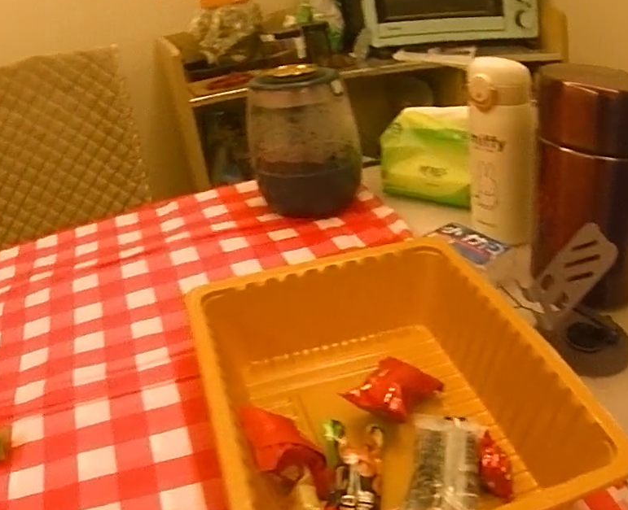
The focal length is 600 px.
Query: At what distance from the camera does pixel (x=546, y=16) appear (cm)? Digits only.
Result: 134.5
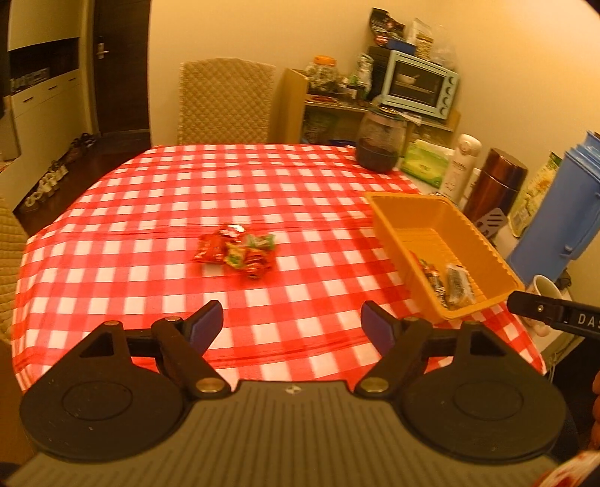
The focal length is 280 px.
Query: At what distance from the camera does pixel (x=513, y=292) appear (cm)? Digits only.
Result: 17.5
